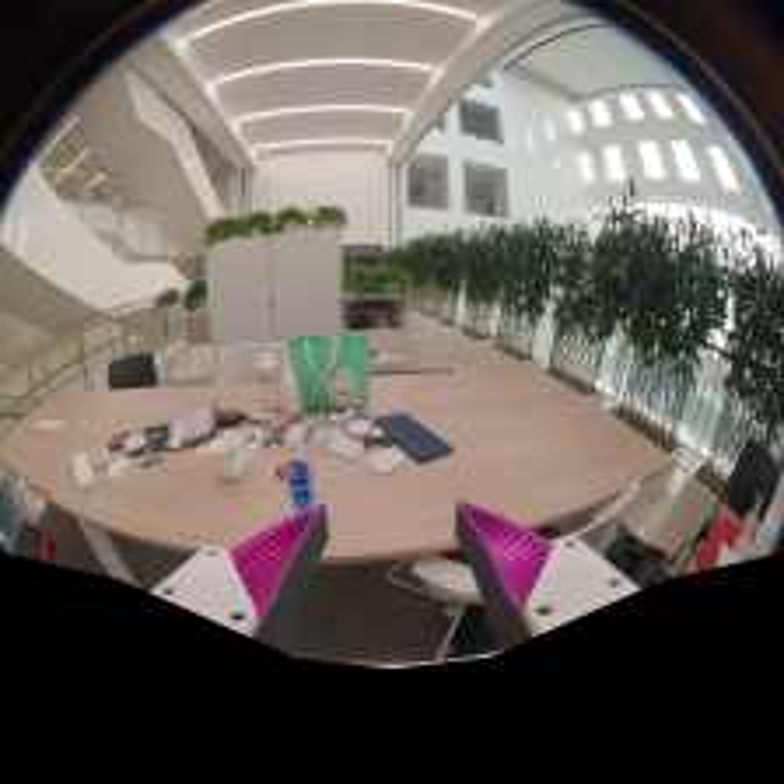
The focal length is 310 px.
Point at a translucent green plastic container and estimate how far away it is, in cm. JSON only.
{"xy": [330, 369], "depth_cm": 106.2}
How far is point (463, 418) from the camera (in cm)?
106.4
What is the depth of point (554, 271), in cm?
251.0
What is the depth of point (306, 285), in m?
3.03
